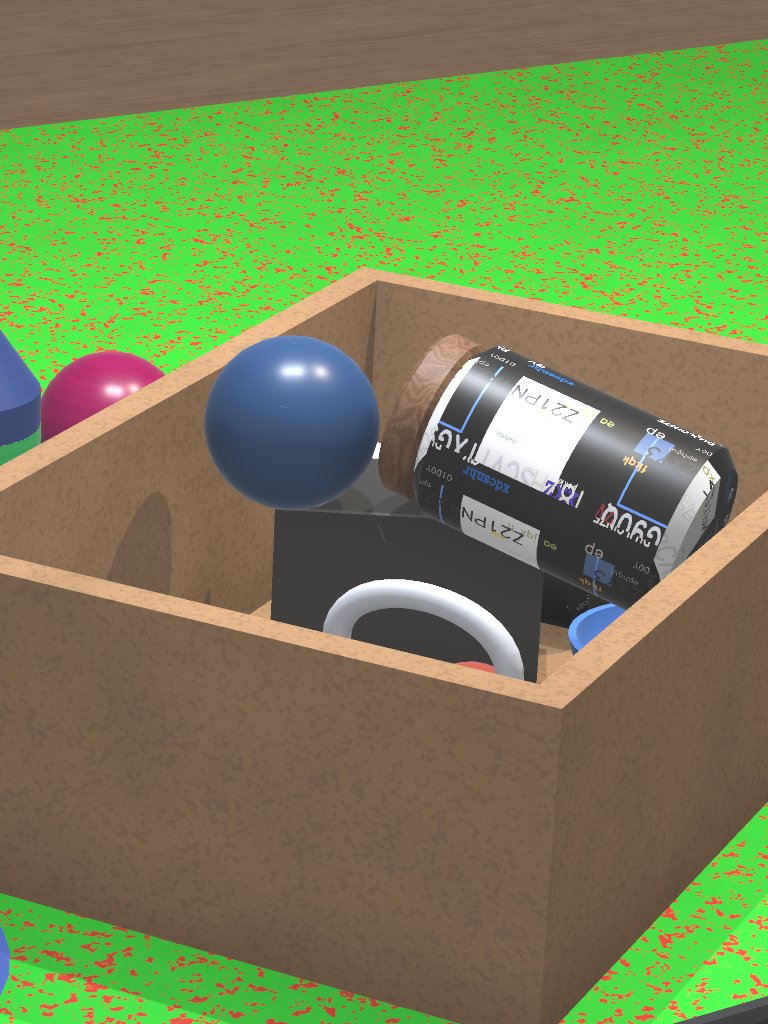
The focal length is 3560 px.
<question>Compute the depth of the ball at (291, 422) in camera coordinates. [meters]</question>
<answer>about 1.32 metres</answer>
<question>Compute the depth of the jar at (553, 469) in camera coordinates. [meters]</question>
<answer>about 1.30 metres</answer>
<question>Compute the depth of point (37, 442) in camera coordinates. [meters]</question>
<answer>about 1.42 metres</answer>
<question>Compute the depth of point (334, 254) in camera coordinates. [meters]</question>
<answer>about 1.96 metres</answer>
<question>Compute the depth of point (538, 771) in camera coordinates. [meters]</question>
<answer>about 1.12 metres</answer>
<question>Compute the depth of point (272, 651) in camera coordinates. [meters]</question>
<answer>about 1.16 metres</answer>
